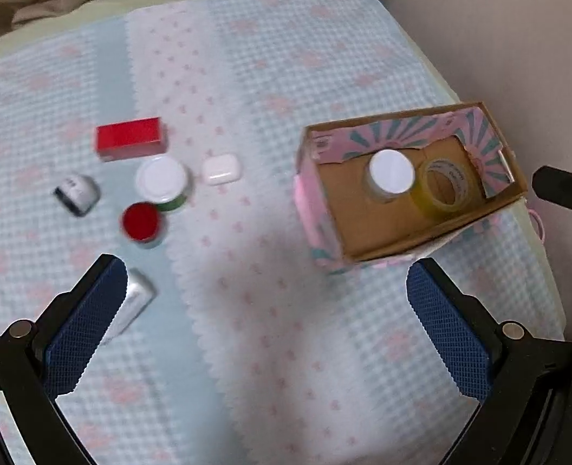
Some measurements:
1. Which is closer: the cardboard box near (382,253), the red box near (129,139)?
That's the cardboard box.
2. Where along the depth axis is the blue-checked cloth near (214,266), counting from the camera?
The blue-checked cloth near (214,266) sits about 43 centimeters away.
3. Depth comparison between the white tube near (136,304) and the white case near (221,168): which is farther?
Farther: the white case
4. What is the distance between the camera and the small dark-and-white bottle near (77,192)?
That's 38 centimeters.
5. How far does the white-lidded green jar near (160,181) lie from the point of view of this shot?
I'd estimate 40 centimeters.
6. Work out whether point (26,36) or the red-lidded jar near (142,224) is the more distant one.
Looks like point (26,36).
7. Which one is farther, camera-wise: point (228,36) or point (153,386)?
Point (228,36), by depth.
